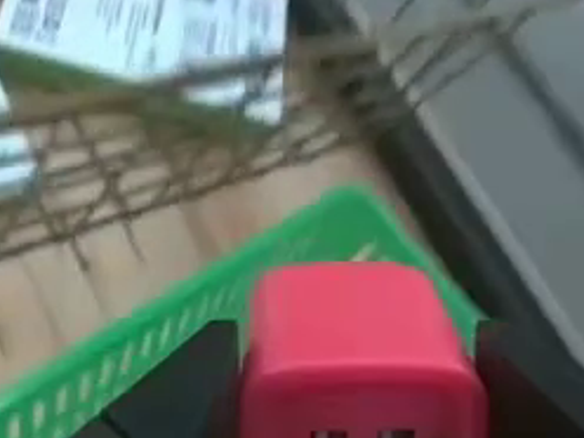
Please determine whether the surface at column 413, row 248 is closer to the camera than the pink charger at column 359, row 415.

nope

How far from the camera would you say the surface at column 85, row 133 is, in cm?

roughly 29.6 centimetres

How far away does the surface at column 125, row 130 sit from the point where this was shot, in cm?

roughly 30.4 centimetres

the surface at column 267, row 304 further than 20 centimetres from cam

nope

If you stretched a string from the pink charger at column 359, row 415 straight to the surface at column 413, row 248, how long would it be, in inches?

roughly 6.4 inches

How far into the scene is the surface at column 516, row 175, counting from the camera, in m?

roughly 1.761 metres

